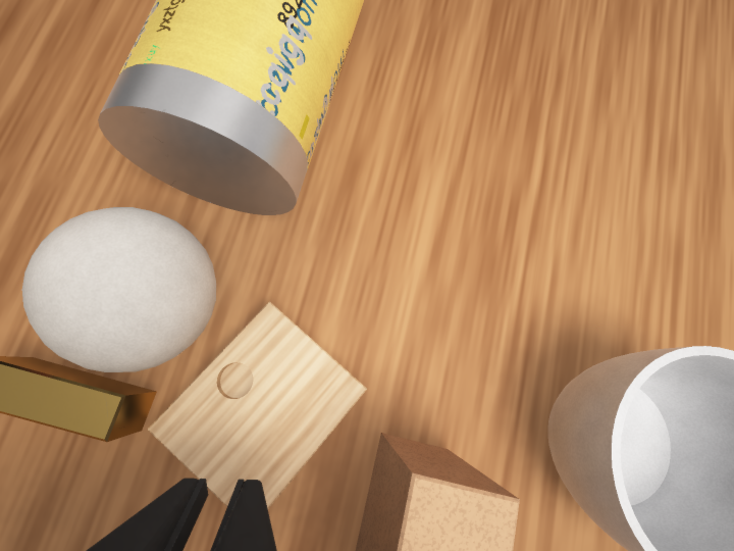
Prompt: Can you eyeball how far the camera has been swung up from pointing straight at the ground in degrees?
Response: 14

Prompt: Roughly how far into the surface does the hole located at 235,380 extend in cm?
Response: 0.5

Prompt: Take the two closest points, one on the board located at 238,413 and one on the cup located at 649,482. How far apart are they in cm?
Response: 7.3

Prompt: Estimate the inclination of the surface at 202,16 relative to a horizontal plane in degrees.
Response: 4

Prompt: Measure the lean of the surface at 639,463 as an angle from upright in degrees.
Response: 90

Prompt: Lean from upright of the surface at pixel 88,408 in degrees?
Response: 90

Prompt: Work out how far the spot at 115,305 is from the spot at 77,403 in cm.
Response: 4.5

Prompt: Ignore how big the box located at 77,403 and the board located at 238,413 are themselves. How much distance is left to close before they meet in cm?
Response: 0.5

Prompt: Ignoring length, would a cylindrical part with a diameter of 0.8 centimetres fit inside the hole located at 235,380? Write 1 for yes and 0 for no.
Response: 1

